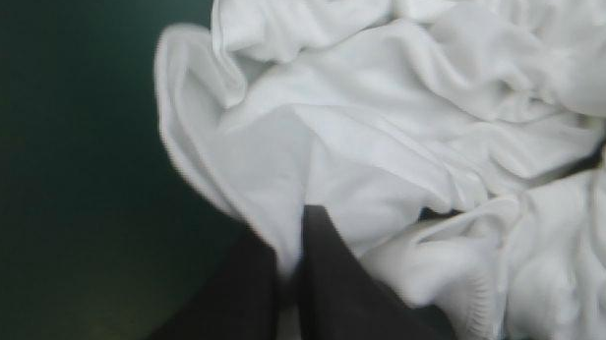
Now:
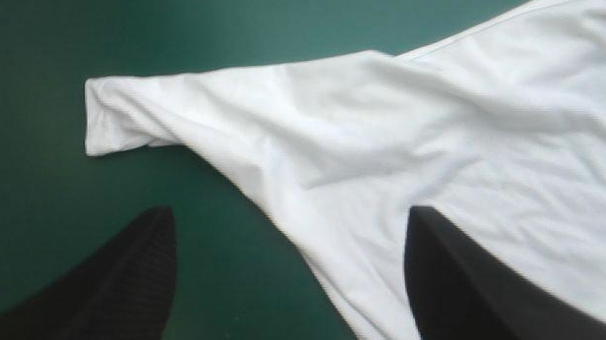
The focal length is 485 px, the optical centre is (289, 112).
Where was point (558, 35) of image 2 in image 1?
out of view
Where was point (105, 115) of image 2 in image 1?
out of view
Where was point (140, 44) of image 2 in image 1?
out of view
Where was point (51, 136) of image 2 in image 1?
out of view
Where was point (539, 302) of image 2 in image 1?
on the gripper
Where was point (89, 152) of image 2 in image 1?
out of view
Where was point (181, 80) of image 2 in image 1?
out of view
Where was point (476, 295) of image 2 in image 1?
on the gripper
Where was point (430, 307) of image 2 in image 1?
on the gripper
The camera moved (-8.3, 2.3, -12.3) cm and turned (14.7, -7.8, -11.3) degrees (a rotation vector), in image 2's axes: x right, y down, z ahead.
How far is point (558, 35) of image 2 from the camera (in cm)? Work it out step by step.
Same point in image 1: out of view, so can't triangulate
Estimated depth ≈ 41.8 cm
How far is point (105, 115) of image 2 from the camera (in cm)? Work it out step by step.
Same point in image 1: out of view, so can't triangulate
Estimated depth ≈ 42.5 cm
